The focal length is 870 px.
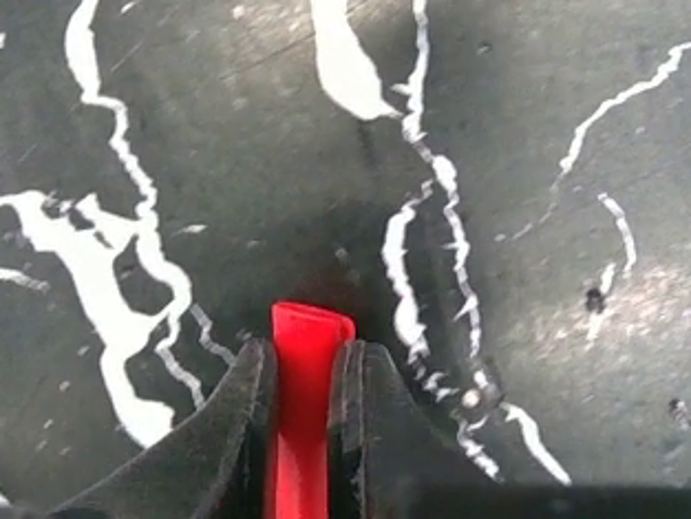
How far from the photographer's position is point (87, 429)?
16.3 cm

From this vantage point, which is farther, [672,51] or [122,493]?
[672,51]

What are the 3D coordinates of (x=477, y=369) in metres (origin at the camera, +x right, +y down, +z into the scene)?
(0.024, 0.020, 0.154)

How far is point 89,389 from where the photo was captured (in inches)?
6.34

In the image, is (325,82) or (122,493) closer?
(122,493)

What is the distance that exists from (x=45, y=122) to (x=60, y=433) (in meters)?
0.058

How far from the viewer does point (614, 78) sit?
141 mm

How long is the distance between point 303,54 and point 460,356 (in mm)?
59

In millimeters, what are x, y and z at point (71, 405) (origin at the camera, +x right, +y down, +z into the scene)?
(-51, 27, 162)

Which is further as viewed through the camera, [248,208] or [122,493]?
[248,208]

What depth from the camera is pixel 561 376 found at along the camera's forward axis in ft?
0.503

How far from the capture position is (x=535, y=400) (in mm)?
155

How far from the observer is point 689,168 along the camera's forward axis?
144 millimetres

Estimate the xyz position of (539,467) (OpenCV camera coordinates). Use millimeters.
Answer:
(35, 38, 157)

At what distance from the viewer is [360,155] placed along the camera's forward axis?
5.81 inches

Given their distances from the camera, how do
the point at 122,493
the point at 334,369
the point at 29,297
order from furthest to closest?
the point at 29,297
the point at 334,369
the point at 122,493

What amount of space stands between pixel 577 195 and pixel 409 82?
1.34 inches

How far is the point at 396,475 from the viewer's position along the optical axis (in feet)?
0.281

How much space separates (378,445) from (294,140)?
0.068 m

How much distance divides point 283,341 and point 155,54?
53mm

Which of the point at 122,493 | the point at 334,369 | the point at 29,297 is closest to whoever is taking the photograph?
the point at 122,493

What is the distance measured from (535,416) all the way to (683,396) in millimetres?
26

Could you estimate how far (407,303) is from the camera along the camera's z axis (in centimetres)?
15.3
